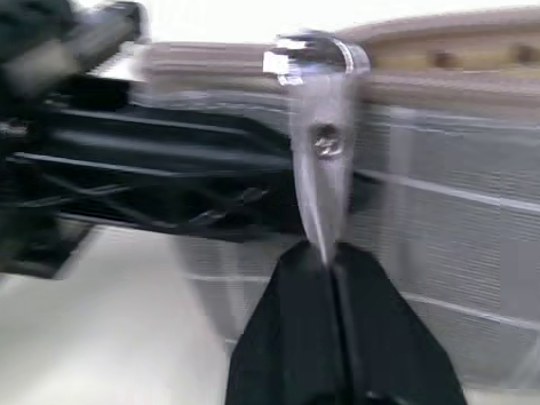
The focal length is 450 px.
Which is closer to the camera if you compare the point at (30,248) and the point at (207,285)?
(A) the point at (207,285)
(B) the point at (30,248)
B
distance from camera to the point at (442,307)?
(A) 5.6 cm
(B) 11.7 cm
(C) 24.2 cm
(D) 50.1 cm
B
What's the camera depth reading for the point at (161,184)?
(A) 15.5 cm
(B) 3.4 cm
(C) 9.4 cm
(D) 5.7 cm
C
